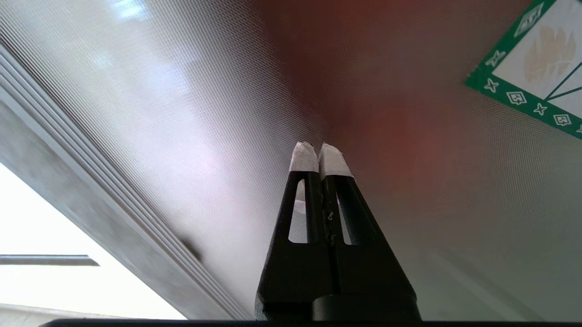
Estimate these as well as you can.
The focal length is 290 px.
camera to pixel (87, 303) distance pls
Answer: 5.1 ft
